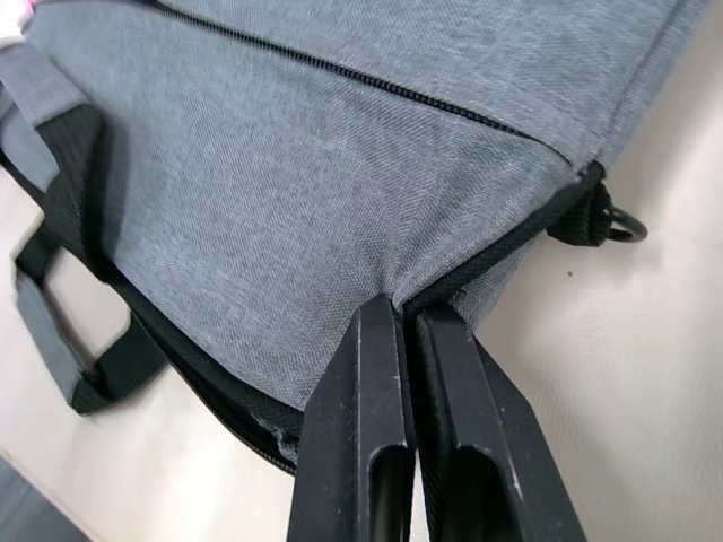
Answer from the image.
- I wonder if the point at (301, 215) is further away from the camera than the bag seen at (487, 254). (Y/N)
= Y.
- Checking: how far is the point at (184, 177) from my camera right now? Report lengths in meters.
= 0.127
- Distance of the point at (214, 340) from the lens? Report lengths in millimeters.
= 115
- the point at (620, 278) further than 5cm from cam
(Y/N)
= Y.
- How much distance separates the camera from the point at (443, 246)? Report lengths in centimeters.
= 8.8
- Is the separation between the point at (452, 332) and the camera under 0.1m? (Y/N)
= Y.
